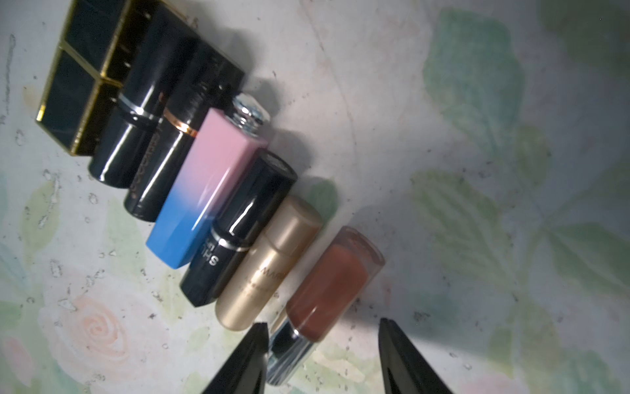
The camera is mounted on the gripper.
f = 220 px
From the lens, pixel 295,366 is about 9.9 centimeters away.
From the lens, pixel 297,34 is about 9.1 centimeters away.
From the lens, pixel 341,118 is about 9.4 centimeters away.
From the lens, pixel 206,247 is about 9.7 centimeters away.
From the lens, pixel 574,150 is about 8.1 centimeters away.
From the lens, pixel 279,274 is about 9.7 centimeters away.
